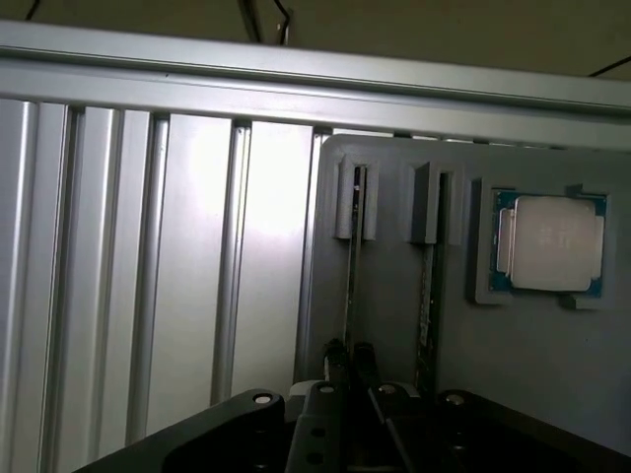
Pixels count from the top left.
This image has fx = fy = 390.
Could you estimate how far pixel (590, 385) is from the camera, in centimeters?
18.5 cm

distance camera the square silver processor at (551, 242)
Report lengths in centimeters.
17.1 cm

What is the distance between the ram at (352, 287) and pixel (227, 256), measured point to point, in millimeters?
64 mm

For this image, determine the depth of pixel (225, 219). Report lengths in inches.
7.4 in

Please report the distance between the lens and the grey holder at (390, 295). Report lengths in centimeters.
18.1 cm

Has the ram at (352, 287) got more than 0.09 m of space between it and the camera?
yes

